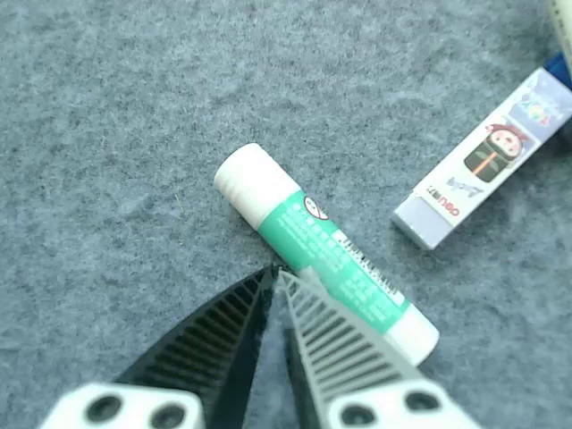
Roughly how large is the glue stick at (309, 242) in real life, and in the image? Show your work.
Real size: about 8.2 cm
Edge pixels: (228, 157), (422, 360)
Size in pixels = sqrt((422 - 228)^2 + (360 - 157)^2) = 281 px
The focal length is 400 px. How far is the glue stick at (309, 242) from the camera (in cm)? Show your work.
Distance from the camera = focal length * real size / size in pixels = 400 * 8.2 / 281 = 11.7 cm
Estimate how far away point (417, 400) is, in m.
0.072
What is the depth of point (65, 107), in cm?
15.3
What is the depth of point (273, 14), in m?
0.145
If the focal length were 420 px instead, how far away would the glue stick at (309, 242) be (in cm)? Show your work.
Distance from the camera = focal length * real size / size in pixels = 420 * 8.2 / 281 = 12.3 cm
